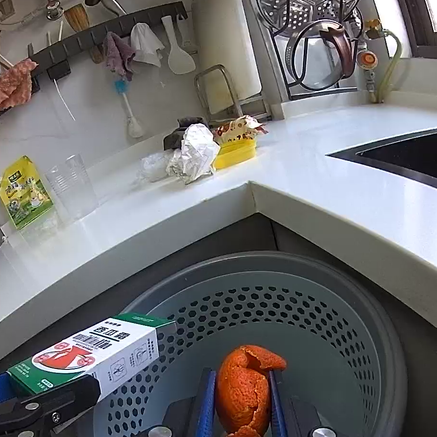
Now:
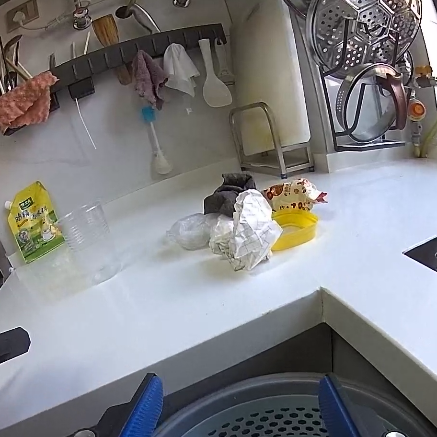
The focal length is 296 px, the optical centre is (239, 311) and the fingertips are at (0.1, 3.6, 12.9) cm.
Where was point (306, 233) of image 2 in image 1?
[246, 153]
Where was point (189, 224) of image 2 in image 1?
[152, 159]
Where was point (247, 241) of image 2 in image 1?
[191, 158]
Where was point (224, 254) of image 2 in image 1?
[177, 174]
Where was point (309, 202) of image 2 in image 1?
[250, 132]
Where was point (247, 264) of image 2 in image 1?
[192, 176]
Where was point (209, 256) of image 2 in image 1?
[168, 181]
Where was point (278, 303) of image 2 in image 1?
[213, 194]
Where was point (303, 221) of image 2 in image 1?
[245, 147]
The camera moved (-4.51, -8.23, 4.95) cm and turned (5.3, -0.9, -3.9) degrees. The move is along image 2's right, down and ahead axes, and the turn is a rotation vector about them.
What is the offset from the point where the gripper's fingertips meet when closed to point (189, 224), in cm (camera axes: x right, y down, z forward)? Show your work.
Same point in image 1: (152, 159)
Lens distortion: too large to triangulate
Depth: about 32.9 cm
Right of the camera: about -5.8 cm
Down from the camera: about -10.1 cm
From the fingertips = (right, down, depth) - fingertips = (-5.8, -10.1, 32.9) - (0.1, 3.6, 12.9) = (-5.9, -13.7, 20.0) cm
Between the fingers? no
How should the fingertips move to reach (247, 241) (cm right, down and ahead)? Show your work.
Same point in image 1: (191, 158)
Lens distortion: too large to triangulate
Depth: about 26.0 cm
Right of the camera: about 0.7 cm
Down from the camera: about -6.3 cm
From the fingertips = (right, down, depth) - fingertips = (0.7, -6.3, 26.0) - (0.1, 3.6, 12.9) = (0.6, -9.9, 13.1) cm
Between the fingers? no
